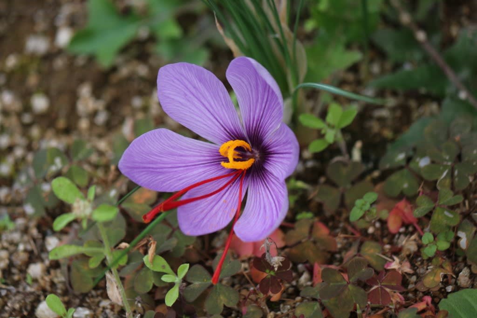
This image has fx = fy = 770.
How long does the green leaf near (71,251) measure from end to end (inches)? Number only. 0.5
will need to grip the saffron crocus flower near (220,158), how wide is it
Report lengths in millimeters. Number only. 52
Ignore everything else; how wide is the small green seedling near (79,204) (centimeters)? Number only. 1.5
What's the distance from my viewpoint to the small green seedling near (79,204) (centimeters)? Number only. 17.3
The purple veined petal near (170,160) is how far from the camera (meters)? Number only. 0.190
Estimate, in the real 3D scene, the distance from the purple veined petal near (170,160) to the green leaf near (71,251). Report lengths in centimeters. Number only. 3.3
